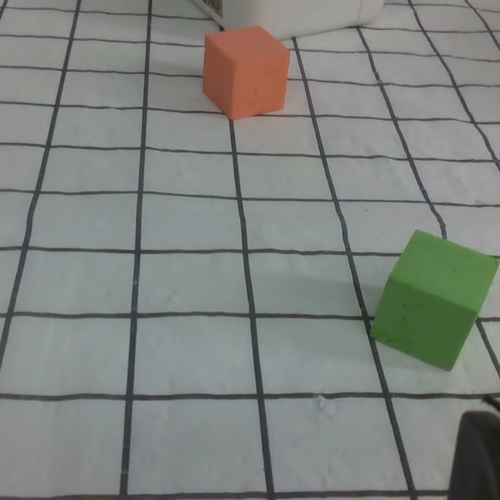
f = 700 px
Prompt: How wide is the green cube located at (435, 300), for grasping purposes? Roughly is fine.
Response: About 4 cm.

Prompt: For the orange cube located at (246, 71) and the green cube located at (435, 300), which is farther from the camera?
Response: The orange cube.

